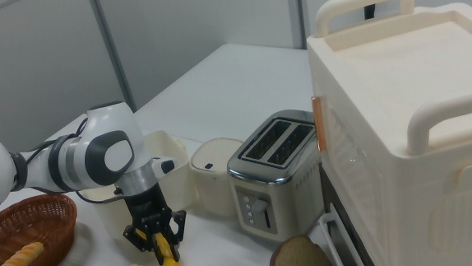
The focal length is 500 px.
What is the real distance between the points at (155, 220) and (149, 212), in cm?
4.0
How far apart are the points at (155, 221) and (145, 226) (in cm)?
2.1
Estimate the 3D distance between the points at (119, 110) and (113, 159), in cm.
10.2
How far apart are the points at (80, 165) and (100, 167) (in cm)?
3.4
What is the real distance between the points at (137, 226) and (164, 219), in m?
0.06
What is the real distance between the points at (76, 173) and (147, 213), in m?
0.18
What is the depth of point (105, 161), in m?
0.85
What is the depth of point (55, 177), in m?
0.88
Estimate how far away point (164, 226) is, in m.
1.00
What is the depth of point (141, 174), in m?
0.94
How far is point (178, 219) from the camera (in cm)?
99.7
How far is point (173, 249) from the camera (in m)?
1.03
